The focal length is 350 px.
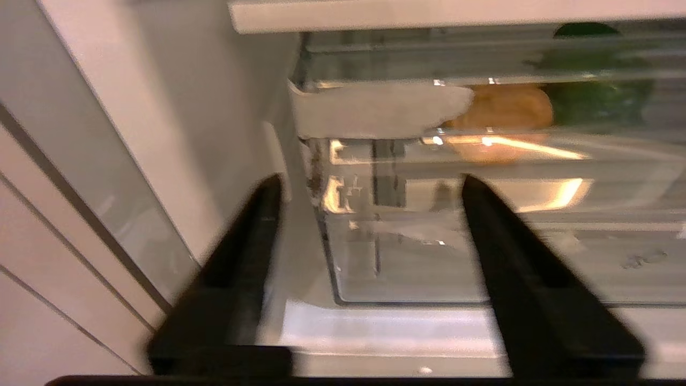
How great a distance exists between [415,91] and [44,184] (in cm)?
16.6

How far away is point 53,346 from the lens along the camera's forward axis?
278 millimetres

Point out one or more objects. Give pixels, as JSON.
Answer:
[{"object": "potato", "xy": [509, 109]}]

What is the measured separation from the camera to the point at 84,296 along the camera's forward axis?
0.221m

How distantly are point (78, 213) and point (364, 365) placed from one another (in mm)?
179

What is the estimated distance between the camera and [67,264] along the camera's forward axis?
196 mm

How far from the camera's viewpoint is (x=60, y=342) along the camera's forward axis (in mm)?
272

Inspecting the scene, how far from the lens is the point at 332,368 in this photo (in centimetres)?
21.9

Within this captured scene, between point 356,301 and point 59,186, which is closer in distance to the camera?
point 59,186

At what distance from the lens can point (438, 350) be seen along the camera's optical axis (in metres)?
0.206

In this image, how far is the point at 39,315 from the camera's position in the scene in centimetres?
24.1

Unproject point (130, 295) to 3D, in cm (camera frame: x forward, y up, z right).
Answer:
(22.0, -6.6, -13.8)

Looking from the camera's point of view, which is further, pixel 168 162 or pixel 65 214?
pixel 65 214

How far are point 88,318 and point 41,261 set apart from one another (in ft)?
0.227

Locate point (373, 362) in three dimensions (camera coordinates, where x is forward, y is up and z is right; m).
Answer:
(0.213, -0.105, 0.018)

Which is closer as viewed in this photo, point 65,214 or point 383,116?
point 383,116

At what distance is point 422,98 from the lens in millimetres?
117

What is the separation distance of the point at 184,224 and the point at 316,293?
0.319 ft
